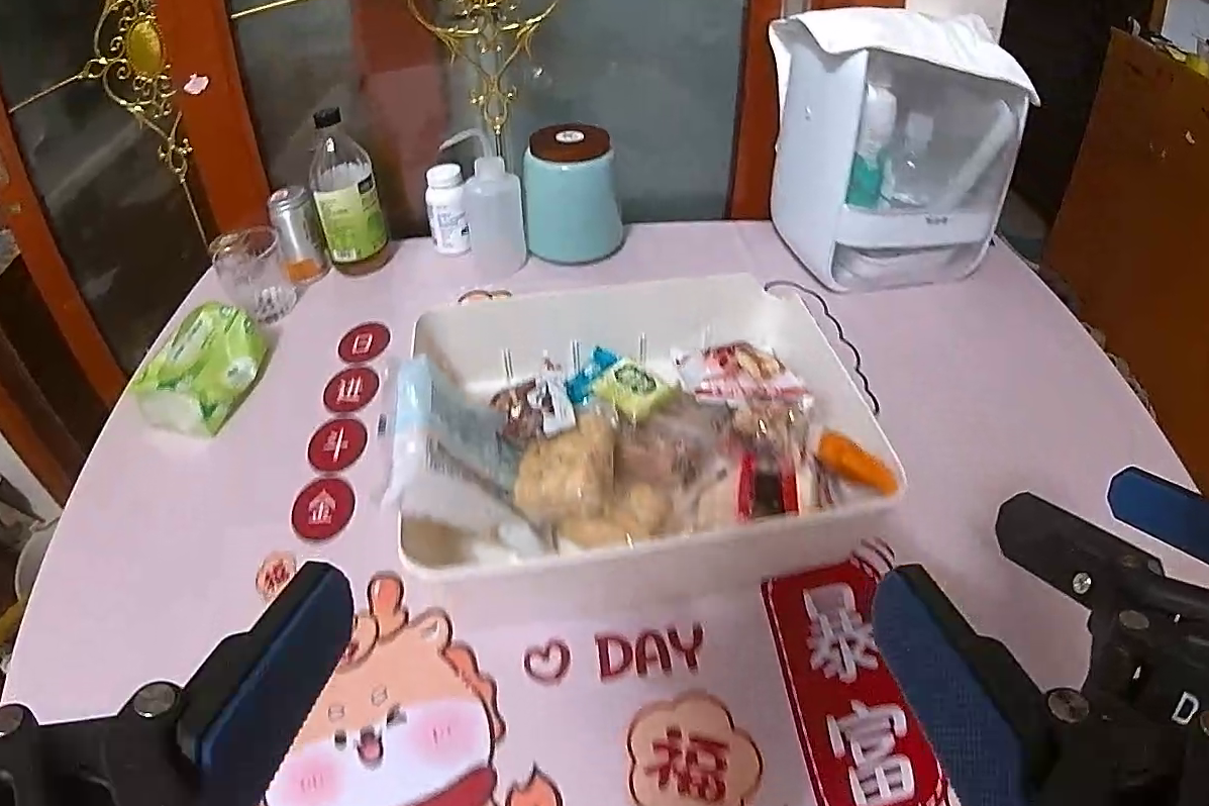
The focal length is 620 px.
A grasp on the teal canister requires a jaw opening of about 0.099m.
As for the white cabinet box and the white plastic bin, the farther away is the white cabinet box.
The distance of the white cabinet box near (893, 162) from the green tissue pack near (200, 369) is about 0.724m.
